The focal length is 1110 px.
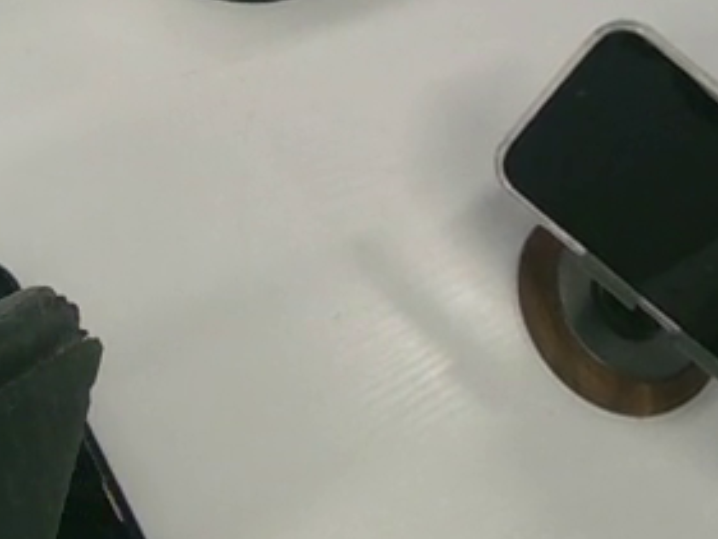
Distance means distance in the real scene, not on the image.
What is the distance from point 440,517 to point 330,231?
111 millimetres

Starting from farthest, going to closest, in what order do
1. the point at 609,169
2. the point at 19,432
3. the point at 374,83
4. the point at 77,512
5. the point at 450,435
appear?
the point at 374,83 → the point at 450,435 → the point at 609,169 → the point at 77,512 → the point at 19,432

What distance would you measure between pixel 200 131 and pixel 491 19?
0.150 metres

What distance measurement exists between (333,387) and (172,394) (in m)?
0.056

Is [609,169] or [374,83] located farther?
[374,83]

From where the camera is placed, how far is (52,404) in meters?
0.140

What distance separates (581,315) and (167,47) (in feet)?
0.622

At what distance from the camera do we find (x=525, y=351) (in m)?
0.426

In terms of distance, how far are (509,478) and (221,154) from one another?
0.159m

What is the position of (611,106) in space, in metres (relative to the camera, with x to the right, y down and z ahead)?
(0.084, -0.054, 0.360)

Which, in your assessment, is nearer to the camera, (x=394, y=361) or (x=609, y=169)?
(x=609, y=169)

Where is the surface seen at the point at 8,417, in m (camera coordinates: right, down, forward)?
(-0.038, 0.016, 0.127)

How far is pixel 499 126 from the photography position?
0.464 meters

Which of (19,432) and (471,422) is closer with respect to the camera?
(19,432)

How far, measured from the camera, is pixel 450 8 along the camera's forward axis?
480 millimetres

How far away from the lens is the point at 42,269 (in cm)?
37.5

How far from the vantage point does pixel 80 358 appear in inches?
5.90

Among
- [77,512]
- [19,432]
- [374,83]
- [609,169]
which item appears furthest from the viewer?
[374,83]

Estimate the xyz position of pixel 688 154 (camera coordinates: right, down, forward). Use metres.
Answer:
(0.109, -0.038, 0.357)

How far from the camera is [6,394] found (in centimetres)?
12.6

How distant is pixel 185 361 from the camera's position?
379mm

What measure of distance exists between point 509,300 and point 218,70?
0.143 m

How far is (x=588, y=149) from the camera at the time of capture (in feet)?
1.207
